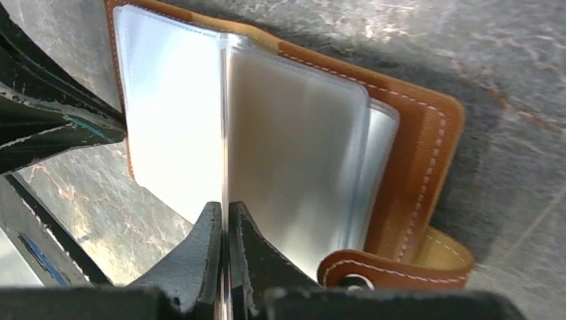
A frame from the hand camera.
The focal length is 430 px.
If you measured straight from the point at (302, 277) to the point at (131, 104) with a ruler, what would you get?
approx. 0.145 meters
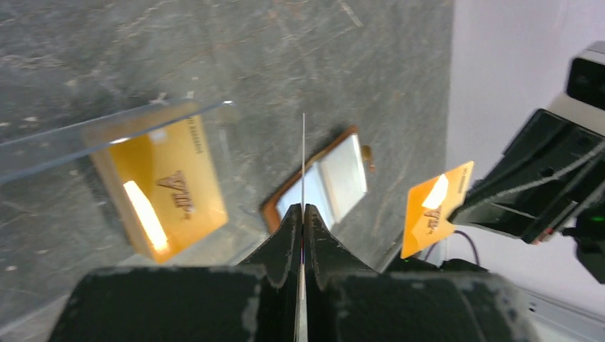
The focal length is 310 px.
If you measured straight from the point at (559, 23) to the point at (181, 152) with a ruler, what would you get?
approx. 0.653 meters
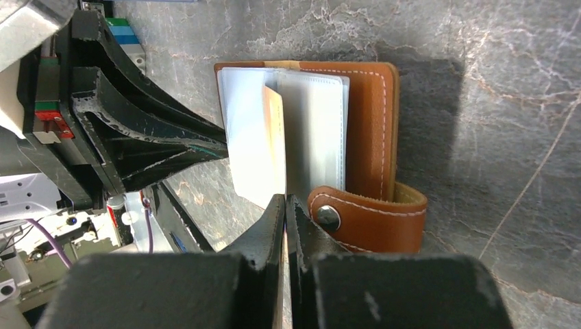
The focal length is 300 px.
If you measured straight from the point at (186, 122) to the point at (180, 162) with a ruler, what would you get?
approx. 0.035 meters
